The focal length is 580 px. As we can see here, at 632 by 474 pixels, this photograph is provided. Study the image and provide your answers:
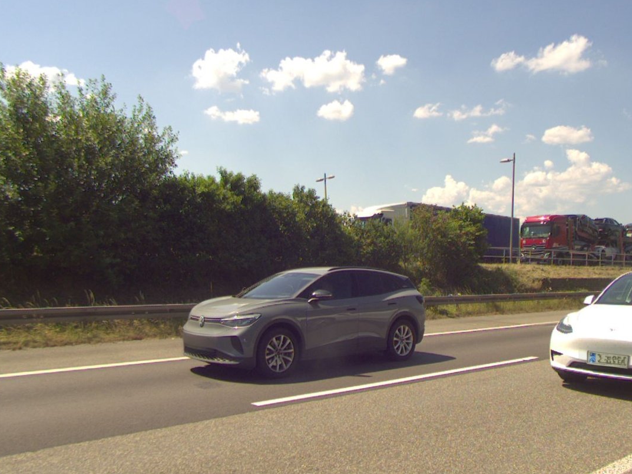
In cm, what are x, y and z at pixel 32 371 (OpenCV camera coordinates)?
(-441, 202, 900)

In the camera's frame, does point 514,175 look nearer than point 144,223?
No

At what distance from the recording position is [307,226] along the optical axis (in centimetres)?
2146

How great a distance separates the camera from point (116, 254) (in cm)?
1635

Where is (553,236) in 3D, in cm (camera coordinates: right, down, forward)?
(1699, 0, 4177)

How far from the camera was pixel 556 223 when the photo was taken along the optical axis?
40526mm

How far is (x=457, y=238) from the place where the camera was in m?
26.4

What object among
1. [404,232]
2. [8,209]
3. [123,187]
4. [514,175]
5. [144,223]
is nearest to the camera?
[8,209]

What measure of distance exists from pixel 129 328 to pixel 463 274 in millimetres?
18330

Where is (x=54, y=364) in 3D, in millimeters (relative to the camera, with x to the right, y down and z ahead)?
(-4267, 2004, 9447)

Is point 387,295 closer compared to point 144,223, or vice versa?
point 387,295

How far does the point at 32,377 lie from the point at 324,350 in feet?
14.0

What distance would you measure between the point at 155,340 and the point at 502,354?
7.32 meters

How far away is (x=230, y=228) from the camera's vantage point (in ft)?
64.3

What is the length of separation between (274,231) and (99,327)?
7287 millimetres

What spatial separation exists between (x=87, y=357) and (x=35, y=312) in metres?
2.75

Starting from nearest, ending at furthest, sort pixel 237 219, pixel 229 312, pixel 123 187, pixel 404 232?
1. pixel 229 312
2. pixel 123 187
3. pixel 237 219
4. pixel 404 232

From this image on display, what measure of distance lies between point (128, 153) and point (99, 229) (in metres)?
2.57

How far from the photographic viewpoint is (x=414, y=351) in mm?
10357

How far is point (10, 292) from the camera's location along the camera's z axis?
14.5 metres

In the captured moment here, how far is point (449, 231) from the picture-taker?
27818 millimetres

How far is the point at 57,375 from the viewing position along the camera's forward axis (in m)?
8.39

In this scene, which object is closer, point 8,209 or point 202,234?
point 8,209
